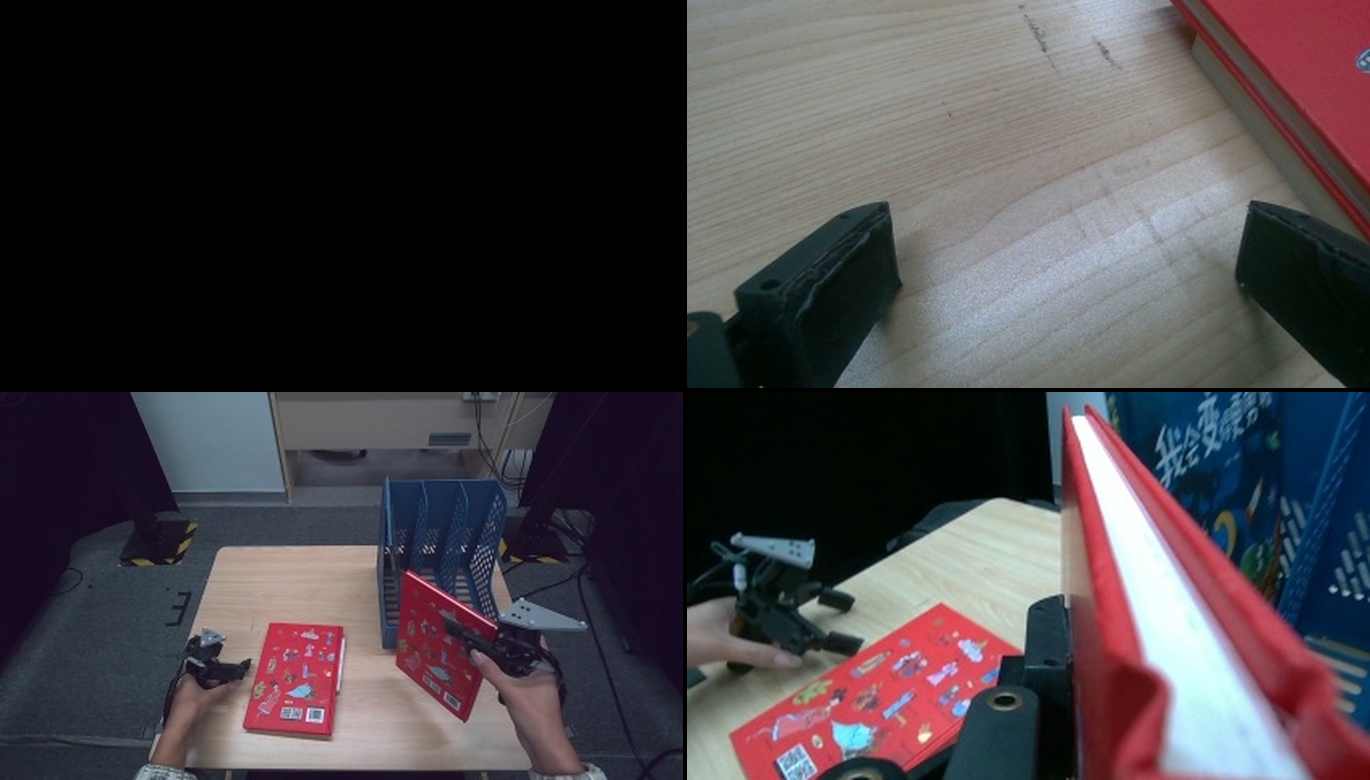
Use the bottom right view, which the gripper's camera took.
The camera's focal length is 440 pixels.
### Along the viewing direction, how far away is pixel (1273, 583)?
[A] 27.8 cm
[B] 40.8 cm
B

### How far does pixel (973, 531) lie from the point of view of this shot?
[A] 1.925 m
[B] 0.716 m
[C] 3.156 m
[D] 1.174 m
B

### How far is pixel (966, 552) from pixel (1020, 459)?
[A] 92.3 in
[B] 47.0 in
B

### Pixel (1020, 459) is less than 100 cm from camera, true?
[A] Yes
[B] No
B

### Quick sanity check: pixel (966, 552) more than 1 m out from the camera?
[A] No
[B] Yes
A

